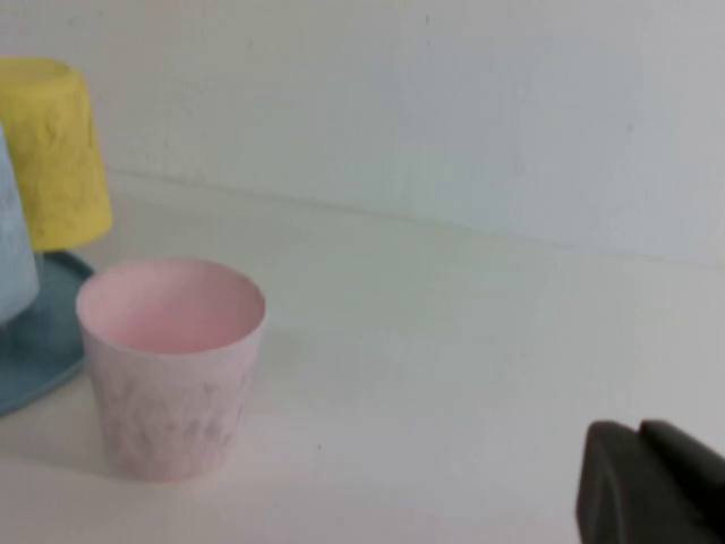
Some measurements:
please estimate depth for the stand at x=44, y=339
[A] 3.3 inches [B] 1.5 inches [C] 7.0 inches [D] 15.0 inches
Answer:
[D]
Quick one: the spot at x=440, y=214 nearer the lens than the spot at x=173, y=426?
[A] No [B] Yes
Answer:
[A]
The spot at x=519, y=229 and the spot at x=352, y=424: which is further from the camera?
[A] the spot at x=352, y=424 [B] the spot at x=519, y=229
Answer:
[B]
